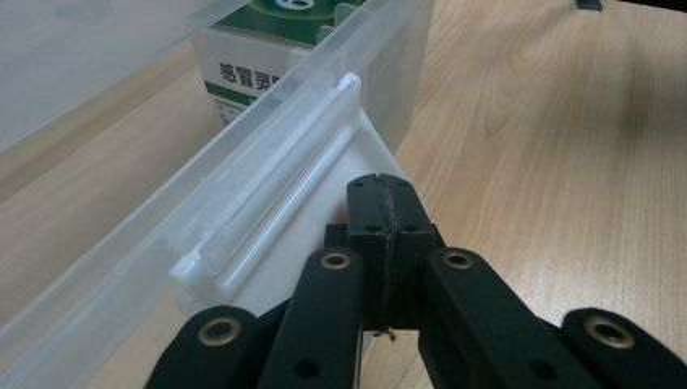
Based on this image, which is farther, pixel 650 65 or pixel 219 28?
pixel 650 65

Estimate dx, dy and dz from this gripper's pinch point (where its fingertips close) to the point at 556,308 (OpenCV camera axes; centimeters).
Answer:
(8.2, 4.1, 3.6)

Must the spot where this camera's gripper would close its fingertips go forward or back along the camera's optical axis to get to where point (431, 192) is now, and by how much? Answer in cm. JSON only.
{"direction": "forward", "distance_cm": 7.8}

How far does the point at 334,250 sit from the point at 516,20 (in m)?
0.332

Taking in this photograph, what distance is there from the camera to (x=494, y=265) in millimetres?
163

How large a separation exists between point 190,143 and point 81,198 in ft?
0.215

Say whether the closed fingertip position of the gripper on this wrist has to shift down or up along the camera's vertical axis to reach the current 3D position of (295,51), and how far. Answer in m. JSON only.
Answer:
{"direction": "up", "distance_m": 0.065}

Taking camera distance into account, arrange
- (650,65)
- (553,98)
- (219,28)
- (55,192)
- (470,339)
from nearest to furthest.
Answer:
(470,339), (219,28), (55,192), (553,98), (650,65)

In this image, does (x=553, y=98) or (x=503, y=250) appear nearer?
(x=503, y=250)

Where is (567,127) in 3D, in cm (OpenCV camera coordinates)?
(14.2, -4.3, 22.1)

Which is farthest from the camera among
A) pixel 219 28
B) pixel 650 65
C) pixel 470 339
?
pixel 650 65

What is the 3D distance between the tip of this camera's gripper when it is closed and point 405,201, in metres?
0.026

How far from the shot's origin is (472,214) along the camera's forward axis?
18.1 centimetres

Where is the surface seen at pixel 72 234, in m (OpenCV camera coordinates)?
(-0.140, 0.020, 0.179)

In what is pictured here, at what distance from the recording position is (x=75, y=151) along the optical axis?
0.713 feet

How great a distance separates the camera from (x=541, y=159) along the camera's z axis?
0.669 feet

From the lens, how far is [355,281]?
0.211 feet

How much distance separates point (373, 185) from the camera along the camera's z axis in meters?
0.097

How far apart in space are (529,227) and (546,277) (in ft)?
0.089

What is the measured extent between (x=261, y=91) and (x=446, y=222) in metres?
0.110

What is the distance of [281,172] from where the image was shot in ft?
0.246

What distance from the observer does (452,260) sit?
7.2 cm

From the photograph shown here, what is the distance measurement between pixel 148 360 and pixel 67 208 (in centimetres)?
10.5

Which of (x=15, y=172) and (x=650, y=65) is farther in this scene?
(x=650, y=65)

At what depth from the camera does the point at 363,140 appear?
10.7 centimetres

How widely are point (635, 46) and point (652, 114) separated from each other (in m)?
0.091

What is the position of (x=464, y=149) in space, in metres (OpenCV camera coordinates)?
(0.072, -0.027, 0.211)
